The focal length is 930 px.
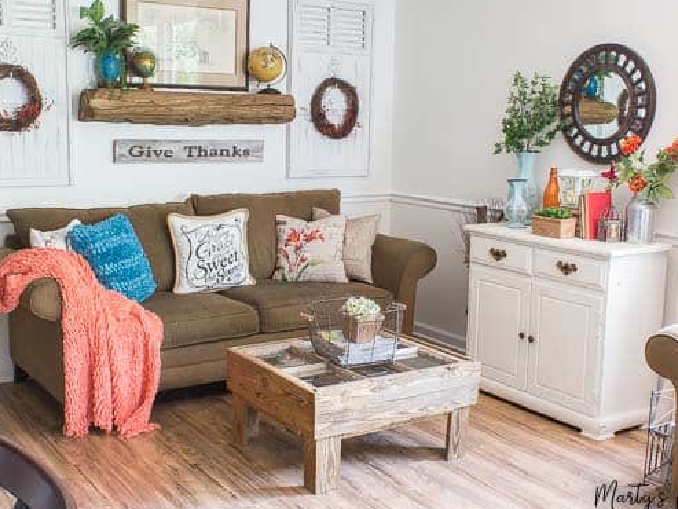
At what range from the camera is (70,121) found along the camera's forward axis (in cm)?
479

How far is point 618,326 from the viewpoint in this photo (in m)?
4.03

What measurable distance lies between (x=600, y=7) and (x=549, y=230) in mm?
1137

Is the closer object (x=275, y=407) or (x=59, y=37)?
(x=275, y=407)

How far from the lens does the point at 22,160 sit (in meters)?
4.68

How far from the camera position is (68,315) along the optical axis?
3.88m

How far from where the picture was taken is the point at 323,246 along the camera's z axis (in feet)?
16.4

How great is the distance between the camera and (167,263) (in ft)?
15.5

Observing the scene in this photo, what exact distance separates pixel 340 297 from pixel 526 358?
3.17 ft

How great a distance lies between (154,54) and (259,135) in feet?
2.54

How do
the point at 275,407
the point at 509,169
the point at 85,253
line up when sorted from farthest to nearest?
1. the point at 509,169
2. the point at 85,253
3. the point at 275,407

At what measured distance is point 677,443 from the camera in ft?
10.4

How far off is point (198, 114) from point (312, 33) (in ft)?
3.07

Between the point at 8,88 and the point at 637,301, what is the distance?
10.3 feet

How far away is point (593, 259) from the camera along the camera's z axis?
13.1ft

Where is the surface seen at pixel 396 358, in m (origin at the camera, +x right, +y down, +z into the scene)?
(0.24, 0.42, 3.81)

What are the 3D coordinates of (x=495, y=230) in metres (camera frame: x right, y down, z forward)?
(0.76, -0.12, 4.50)

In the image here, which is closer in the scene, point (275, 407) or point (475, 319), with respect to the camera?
point (275, 407)

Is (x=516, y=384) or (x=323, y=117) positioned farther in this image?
(x=323, y=117)

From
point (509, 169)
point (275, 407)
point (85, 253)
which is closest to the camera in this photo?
point (275, 407)

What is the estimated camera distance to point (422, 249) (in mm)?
4956

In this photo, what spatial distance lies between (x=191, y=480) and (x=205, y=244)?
1471 millimetres

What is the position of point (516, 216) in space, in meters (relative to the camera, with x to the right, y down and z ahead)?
(0.88, -0.19, 4.60)
